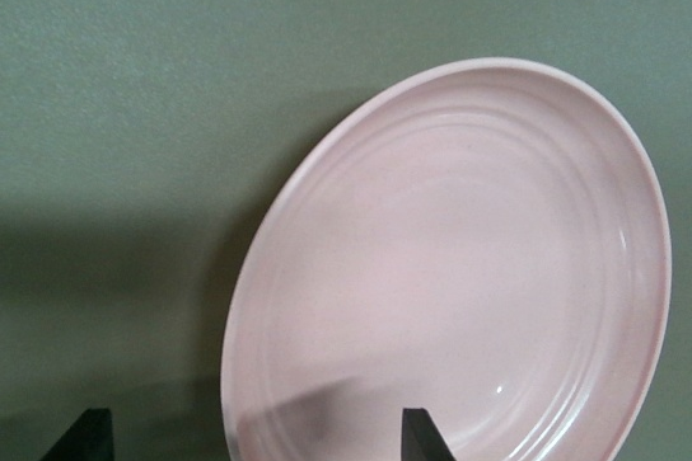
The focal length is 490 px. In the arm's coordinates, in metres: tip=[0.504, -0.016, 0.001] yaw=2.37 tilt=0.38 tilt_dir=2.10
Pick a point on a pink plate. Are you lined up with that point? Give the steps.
Pink plate: at (458, 260)
Going straight down, the gripper lands at: (257, 420)
Error right in the picture ≈ 0.084 m
Error up in the picture ≈ 0.046 m
Picture right, in the arm's axes = (cos(yaw), sin(yaw)) = (cos(2.37), sin(2.37)) = (-0.717, 0.697)
Picture up, in the arm's axes = (-sin(yaw), cos(yaw)) = (-0.697, -0.717)
Move = error right × picture right + error up × picture up = 0.084 × (-0.717, 0.697) + 0.046 × (-0.697, -0.717) = (-0.092, 0.026) m
Goal = tip + move = (0.504, -0.016) + (-0.092, 0.026) = (0.412, 0.010) m
Length of the move = √((-0.092)² + 0.026²) = 0.096 m
Lined up (within 0.02 m)? 0.096 ≥ 0.02, so no
